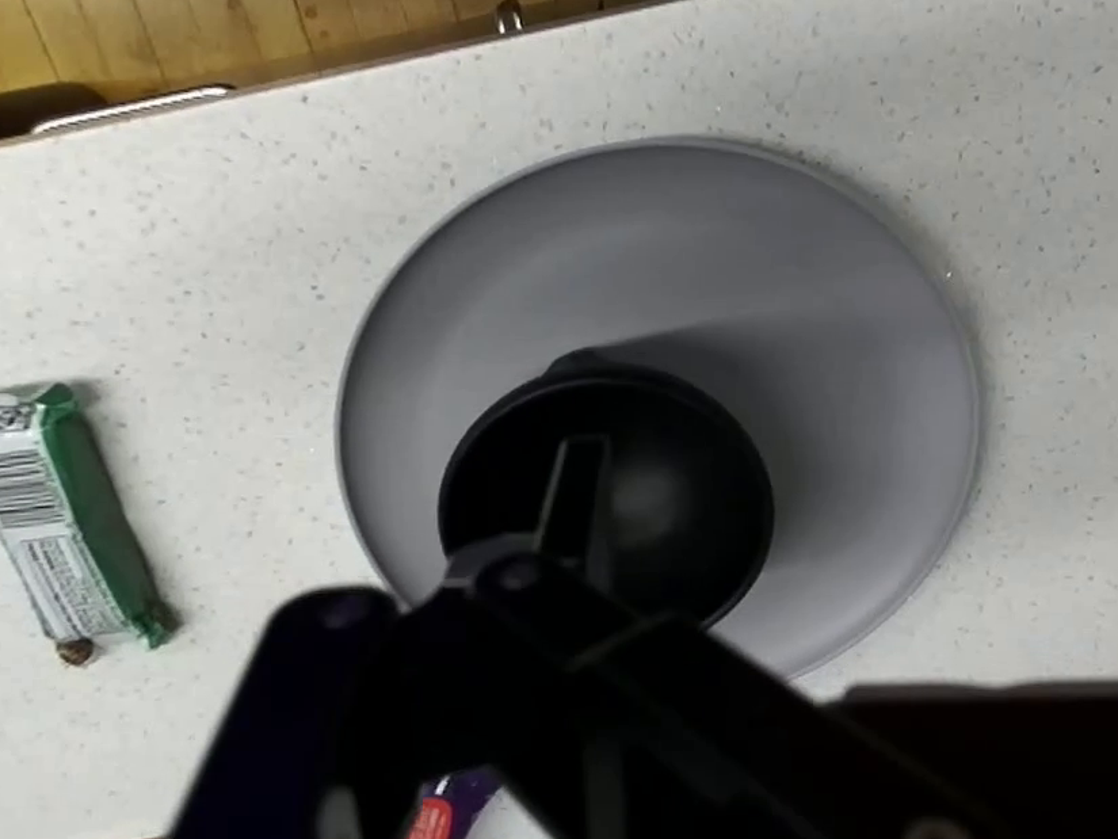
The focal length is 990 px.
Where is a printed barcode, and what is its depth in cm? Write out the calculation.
Location: (16, 484)
Edge pixels: (14, 451), (22, 527)
Apparent size = sqrt((22 - 14)^2 + (527 - 451)^2) = 76 px
Actual size: about 3.1 cm
Depth = focal length * actual size / apparent size = 990 * 3.1 / 76 = 40.4 cm
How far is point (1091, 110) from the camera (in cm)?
38.3
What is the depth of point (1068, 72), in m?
0.376
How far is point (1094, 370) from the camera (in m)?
0.428
